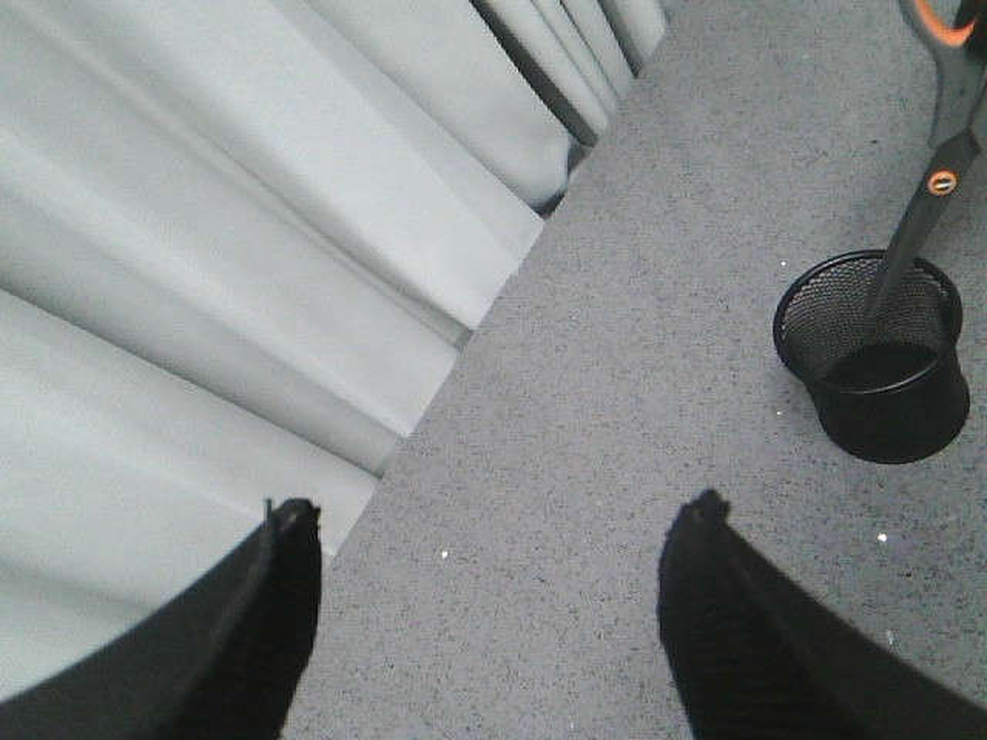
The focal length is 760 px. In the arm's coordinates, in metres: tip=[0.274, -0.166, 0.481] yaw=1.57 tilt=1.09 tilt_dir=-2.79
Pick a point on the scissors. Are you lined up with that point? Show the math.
Scissors: at (958, 45)
Spot straight below the gripper: below the image
Gap right in the image ≈ 0.124 m
Gap up in the image ≈ 0.247 m
Image right, in the arm's axes = (cos(yaw), sin(yaw)) = (cos(1.57), sin(1.57)) = (0.001, 1.000)
Image up, in the arm's axes = (-sin(yaw), cos(yaw)) = (-1.000, 0.001)
Move = gap right · image right + gap up · image up = 0.124 · (0.001, 1.000) + 0.247 · (-1.000, 0.001) = (-0.247, 0.124) m
Goal = tip + move = (0.274, -0.166) + (-0.247, 0.124) = (0.027, -0.042) m
Distance to move = √((-0.247)² + 0.124²) = 0.276 m
Lined up (within 0.02 m)? 0.276 ≥ 0.02, so no
